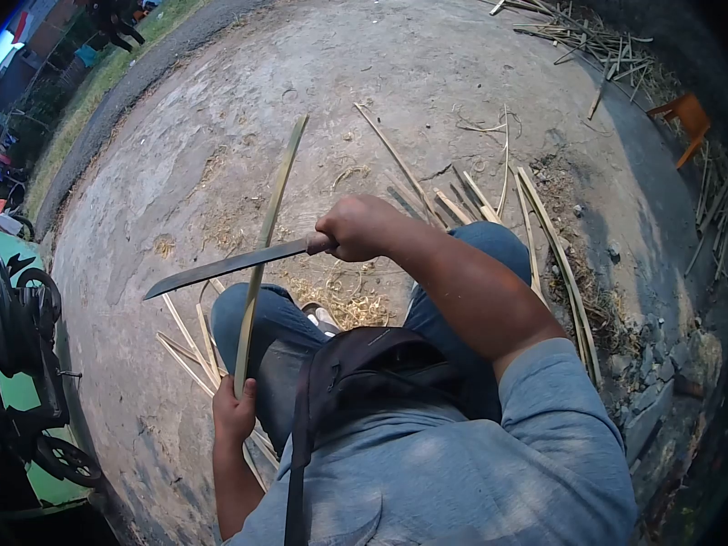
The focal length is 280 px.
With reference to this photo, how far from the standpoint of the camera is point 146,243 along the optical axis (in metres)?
0.925

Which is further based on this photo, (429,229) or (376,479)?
(429,229)

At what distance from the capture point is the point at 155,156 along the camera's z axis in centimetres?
106.0

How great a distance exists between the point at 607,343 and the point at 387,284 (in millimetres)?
775

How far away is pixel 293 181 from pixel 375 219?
654 mm

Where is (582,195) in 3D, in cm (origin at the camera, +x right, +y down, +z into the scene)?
(78.1, -28.2, 74.3)

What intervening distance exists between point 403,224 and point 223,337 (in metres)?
0.336

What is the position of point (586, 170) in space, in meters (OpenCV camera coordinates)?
(0.832, -0.388, 0.747)

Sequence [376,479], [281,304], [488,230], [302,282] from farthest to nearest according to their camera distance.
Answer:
1. [302,282]
2. [281,304]
3. [488,230]
4. [376,479]

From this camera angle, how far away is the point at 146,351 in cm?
81.1

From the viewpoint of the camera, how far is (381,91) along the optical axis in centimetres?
94.2

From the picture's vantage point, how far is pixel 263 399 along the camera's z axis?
40.3 cm

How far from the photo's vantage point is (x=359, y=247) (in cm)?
35.4

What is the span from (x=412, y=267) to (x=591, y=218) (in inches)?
33.72

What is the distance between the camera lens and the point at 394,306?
2.538 ft

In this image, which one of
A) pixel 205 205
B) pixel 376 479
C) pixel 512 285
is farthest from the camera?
pixel 205 205

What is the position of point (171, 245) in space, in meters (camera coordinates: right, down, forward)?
(-0.755, -0.112, 0.906)

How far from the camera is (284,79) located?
1.049m

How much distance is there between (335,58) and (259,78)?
39.0cm

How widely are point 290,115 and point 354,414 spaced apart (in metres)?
1.076

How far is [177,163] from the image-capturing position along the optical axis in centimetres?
100.6

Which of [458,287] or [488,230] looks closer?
[458,287]

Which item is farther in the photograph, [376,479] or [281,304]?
[281,304]
